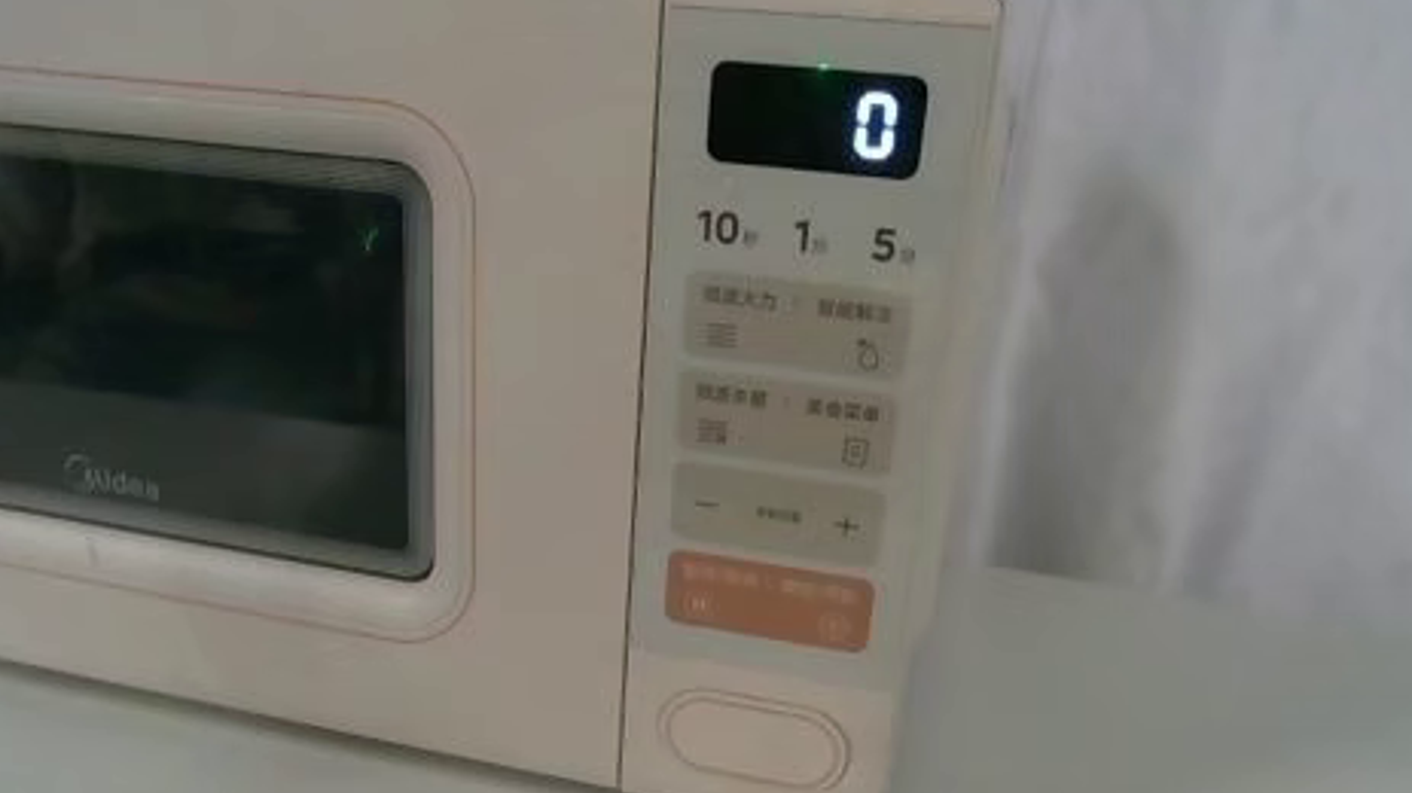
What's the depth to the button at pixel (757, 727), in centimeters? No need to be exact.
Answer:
It's roughly 36 centimeters from the lens.
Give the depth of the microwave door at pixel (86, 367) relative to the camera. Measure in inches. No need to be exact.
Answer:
Around 15 inches.
